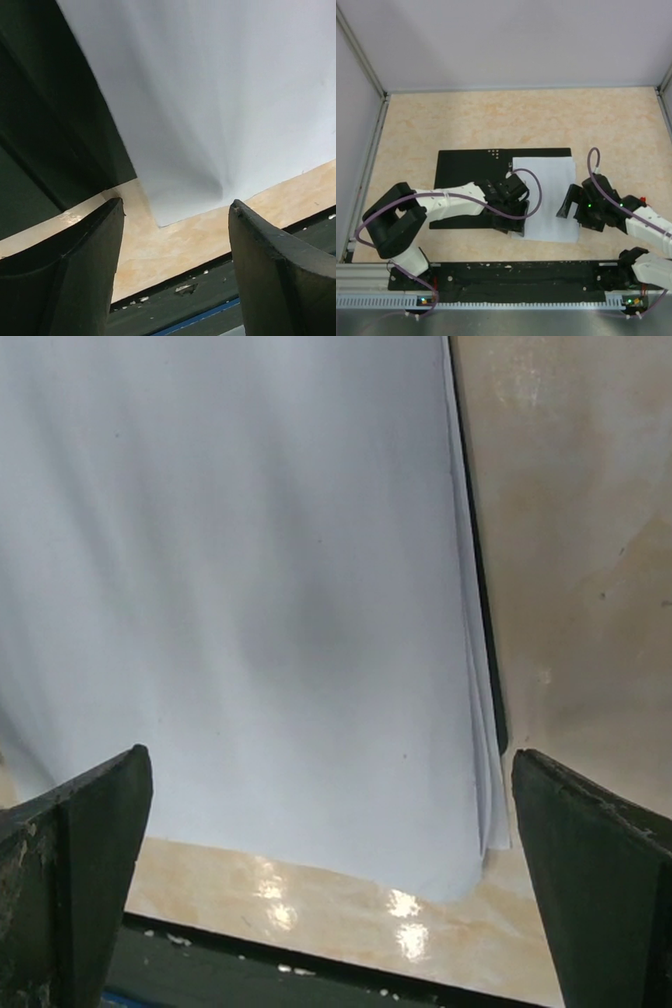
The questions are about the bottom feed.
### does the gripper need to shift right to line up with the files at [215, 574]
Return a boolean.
false

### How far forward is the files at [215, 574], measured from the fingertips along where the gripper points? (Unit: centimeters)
That'd be 5.2 cm.

